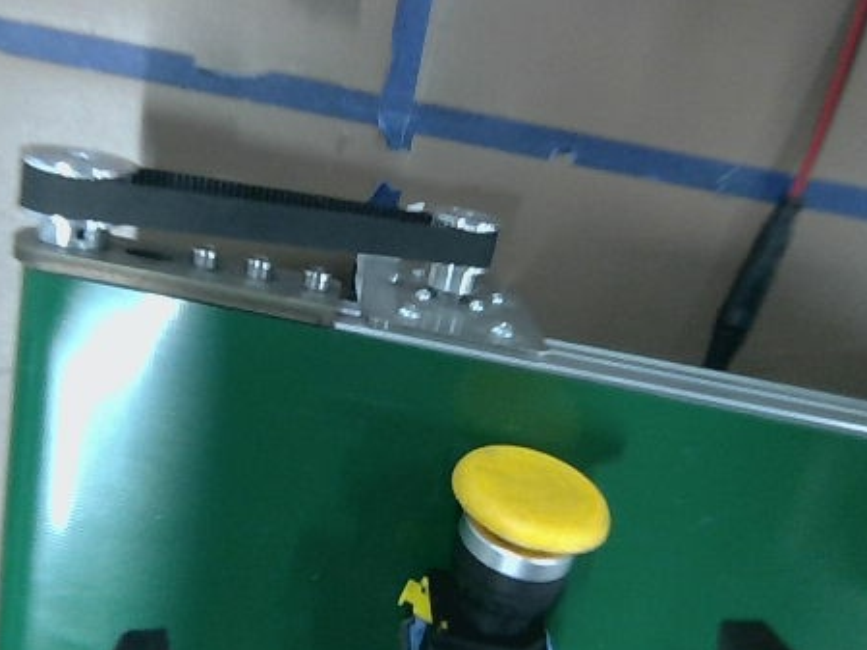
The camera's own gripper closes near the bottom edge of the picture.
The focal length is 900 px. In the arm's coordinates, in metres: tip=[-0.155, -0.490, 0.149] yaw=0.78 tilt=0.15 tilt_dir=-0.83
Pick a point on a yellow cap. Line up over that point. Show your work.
Yellow cap: at (518, 492)
Where the gripper would land: (417, 471)
Gap right in the picture ≈ 0.024 m
Gap up in the picture ≈ 0.000 m
Picture right, in the arm's axes = (cos(yaw), sin(yaw)) = (cos(0.78), sin(0.78)) = (0.711, 0.703)
Picture up, in the arm's axes = (-sin(yaw), cos(yaw)) = (-0.703, 0.711)
Move = gap right · picture right + gap up · picture up = 0.024 · (0.711, 0.703) + 0.000 · (-0.703, 0.711) = (0.017, 0.017) m
Target = tip + move = (-0.155, -0.490) + (0.017, 0.017) = (-0.138, -0.473) m
Length of the move = √(0.017² + 0.017²) = 0.024 m
Lined up before the move (within 0.02 m)? 0.024 ≥ 0.02, so no
